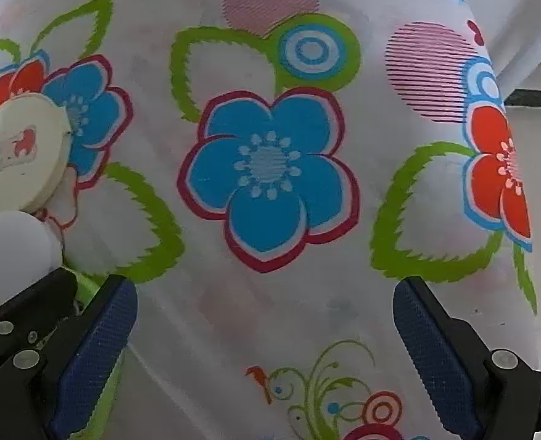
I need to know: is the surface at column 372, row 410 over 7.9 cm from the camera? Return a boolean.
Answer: true
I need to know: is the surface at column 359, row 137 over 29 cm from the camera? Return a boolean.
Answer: false
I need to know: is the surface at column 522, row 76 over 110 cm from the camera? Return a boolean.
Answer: false
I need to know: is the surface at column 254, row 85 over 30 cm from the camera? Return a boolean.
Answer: false
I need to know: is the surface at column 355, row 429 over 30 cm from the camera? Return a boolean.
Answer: false
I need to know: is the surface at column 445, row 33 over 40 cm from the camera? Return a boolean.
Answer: false
